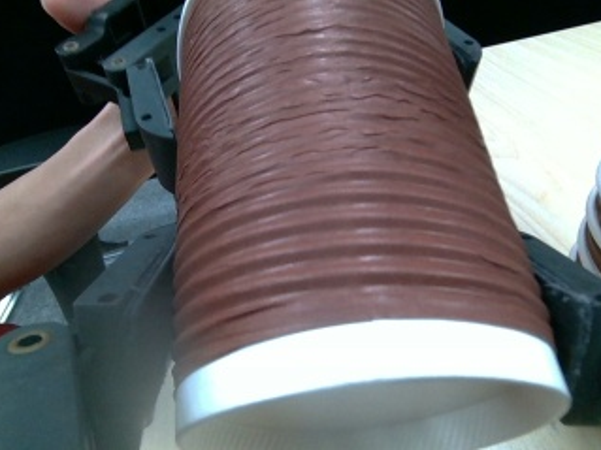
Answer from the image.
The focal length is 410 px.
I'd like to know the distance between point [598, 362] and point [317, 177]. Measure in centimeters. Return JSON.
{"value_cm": 5.5}

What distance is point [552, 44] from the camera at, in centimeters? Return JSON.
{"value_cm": 44.9}

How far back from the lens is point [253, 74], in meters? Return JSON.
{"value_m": 0.066}

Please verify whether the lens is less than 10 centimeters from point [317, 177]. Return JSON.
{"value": true}

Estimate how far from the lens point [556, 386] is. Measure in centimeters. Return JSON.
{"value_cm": 5.4}

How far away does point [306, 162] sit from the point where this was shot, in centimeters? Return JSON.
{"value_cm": 5.7}

